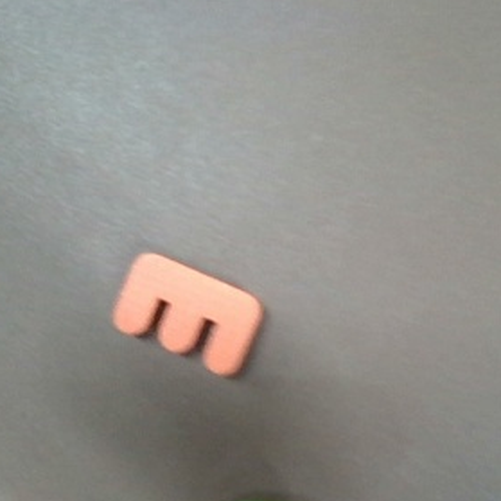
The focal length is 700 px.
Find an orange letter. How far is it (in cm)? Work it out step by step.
Location: (194, 298)
Edge pixels: (124, 287), (252, 341)
Size in the image = √((252 - 124)² + (341 - 287)²) = 139 px
True size ≈ 3.2 cm
Depth = focal length × true size / size in the image = 700 × 3.2 / 139 = 16.1 cm
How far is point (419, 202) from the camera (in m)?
0.169
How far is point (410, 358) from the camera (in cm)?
17.2
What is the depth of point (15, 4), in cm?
16.3
